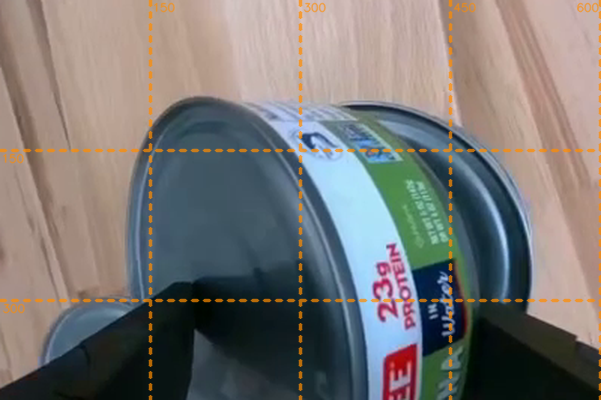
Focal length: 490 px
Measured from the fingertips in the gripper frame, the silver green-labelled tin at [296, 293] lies 0.7 cm left, 1.4 cm up and 2.2 cm back.
